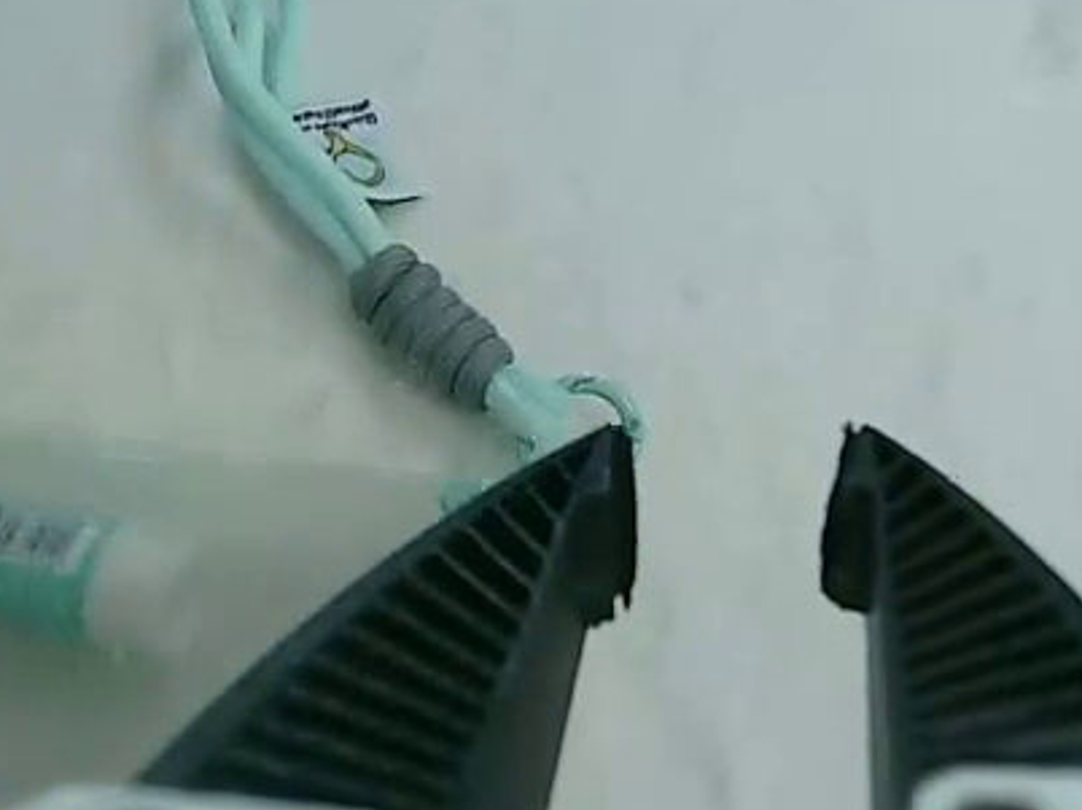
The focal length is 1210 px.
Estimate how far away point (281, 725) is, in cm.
8.6
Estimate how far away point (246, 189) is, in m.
0.27
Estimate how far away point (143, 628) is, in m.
0.21
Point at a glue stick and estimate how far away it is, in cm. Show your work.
Pixel: (95, 579)
Edges: (0, 618), (24, 508)
Span in pixels = √((24 - 0)² + (618 - 508)²) = 113 px
Physical span ≈ 1.8 cm
Depth = focal length × physical span / span in pixels = 1210 × 1.8 / 113 = 19.3 cm
